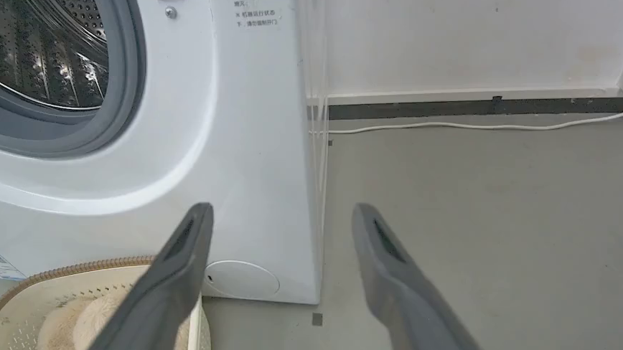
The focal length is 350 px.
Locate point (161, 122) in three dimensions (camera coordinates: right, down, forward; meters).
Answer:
(-0.149, -0.053, 0.339)

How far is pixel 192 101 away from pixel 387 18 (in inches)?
22.98

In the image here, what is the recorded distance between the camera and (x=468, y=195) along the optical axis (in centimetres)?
73.2

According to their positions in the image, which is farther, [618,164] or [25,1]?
[618,164]

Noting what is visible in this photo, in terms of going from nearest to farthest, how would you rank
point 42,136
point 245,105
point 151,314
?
point 151,314
point 245,105
point 42,136

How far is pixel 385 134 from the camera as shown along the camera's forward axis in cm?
88.8

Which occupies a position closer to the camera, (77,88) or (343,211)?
(77,88)

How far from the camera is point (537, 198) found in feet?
2.344

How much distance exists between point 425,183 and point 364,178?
12.5 centimetres

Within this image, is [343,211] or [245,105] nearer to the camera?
[245,105]

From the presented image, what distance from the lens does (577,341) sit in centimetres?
51.7

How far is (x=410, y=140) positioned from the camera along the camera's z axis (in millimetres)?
864

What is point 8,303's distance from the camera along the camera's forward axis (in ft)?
1.393

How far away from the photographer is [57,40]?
1.598 feet

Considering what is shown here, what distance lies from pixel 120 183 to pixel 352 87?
624 millimetres

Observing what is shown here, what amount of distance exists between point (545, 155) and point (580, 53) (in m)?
0.223

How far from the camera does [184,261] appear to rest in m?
0.081

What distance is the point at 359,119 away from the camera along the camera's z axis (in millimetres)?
934

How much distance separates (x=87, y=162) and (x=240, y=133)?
208 mm

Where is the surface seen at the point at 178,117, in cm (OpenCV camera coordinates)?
(-13.0, -5.6, 33.4)

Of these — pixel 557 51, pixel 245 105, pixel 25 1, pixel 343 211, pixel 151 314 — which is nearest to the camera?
pixel 151 314

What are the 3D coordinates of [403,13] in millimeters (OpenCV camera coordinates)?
(185, -331, 762)

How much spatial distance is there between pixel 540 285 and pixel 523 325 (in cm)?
8.2
